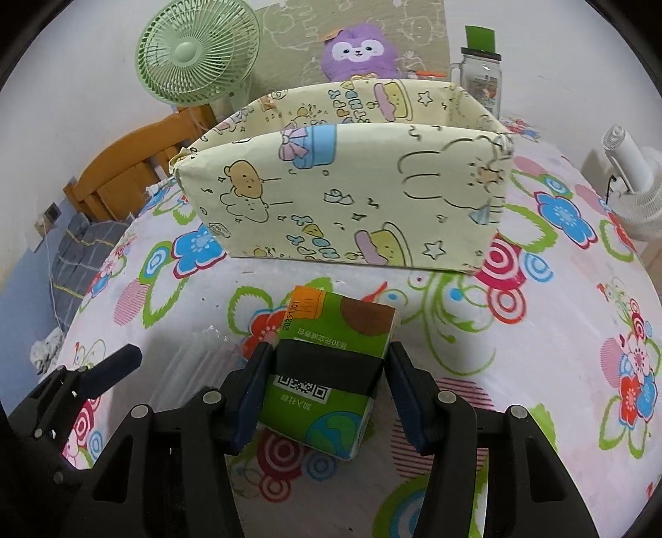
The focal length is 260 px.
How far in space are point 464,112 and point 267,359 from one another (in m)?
0.198

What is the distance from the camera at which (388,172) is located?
10.4 cm

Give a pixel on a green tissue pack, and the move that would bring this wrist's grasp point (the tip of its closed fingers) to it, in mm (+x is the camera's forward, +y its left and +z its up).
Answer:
[331,372], offset (-29, 0, 0)

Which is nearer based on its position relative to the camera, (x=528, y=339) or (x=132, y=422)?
(x=132, y=422)

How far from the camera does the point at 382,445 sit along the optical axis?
0.104 metres

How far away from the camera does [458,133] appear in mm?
82

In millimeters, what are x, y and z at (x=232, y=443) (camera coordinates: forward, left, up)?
(61, 29, -47)

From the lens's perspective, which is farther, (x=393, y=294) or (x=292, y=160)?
(x=393, y=294)

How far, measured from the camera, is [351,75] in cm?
31.4

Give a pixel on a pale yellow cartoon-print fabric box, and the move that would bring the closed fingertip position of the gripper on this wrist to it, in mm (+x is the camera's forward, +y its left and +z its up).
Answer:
(343,199), offset (-7, -6, 78)

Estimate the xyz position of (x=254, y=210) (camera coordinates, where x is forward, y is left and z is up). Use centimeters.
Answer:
(13.8, 4.3, 4.2)

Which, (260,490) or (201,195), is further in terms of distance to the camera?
(201,195)

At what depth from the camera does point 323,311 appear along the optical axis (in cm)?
11.7

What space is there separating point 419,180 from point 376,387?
3.66 inches

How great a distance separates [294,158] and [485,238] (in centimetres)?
10.9

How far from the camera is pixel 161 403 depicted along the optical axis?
0.443 ft

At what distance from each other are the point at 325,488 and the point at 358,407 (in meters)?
0.052

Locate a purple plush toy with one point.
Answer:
(358, 51)

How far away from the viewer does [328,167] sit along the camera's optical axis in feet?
0.353

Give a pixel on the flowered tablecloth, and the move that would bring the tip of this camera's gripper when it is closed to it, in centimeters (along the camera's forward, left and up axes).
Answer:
(538, 372), offset (-2.6, -11.9, -1.4)

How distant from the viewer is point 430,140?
0.285ft
